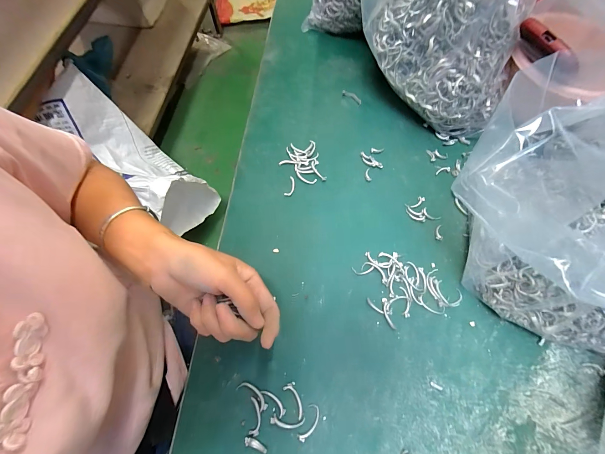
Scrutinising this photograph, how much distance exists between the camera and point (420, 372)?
27.8 cm

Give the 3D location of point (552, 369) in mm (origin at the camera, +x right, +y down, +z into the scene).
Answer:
(259, 147, 283)

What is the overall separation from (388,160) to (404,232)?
0.108 metres

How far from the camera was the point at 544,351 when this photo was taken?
0.289 m

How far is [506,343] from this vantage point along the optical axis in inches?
11.47

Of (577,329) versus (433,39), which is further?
(433,39)

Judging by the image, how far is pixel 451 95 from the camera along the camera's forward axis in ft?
1.129

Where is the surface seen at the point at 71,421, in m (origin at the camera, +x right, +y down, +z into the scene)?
(-0.157, 0.132, 0.186)

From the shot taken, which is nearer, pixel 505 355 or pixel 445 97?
pixel 505 355

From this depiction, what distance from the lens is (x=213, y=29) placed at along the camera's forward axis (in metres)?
1.517

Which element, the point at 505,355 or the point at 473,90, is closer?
the point at 505,355

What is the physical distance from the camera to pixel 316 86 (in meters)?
0.433

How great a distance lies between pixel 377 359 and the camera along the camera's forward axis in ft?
0.923

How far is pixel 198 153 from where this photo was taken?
125.1 cm

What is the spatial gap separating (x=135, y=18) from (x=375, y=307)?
1.642 m

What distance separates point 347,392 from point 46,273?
0.877 ft

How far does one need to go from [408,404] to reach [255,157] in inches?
13.17

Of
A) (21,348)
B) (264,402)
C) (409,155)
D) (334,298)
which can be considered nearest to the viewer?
(21,348)

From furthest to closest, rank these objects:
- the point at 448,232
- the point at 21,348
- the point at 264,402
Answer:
the point at 448,232, the point at 264,402, the point at 21,348

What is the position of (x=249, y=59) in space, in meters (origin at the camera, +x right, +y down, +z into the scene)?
(-0.279, -0.883, 1.442)

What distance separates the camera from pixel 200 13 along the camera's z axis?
1.368m

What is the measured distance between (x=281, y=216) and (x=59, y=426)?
255 mm

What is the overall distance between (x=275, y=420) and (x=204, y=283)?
0.490ft
